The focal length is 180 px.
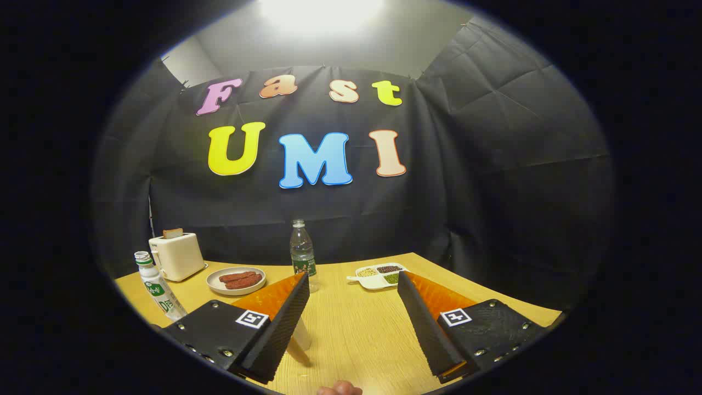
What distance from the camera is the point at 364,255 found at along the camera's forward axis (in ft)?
2.96

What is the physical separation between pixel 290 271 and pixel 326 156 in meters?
0.64

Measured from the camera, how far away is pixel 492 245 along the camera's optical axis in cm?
68.7

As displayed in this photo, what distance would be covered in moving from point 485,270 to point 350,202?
0.84 metres

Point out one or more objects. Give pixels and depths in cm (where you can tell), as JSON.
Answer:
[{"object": "cream toaster", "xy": [176, 255]}, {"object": "desk", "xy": [351, 329], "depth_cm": 24.7}, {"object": "clear bottle", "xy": [302, 253]}, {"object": "cup", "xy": [301, 333]}]

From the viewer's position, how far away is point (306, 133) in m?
0.85

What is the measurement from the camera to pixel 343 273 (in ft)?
1.74

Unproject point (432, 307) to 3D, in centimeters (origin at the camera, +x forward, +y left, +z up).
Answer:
(8.3, -4.5, -7.0)

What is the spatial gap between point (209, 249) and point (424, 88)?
1789 millimetres

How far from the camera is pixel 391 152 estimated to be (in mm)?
988

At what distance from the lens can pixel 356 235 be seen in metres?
0.90

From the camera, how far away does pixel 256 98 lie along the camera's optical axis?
0.76m

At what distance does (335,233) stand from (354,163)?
42.0cm

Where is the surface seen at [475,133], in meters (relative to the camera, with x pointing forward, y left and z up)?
(0.727, -0.632, 0.430)

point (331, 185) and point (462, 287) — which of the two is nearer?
point (462, 287)

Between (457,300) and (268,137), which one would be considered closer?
(457,300)

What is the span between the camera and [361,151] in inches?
36.89

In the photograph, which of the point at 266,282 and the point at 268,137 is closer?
the point at 266,282
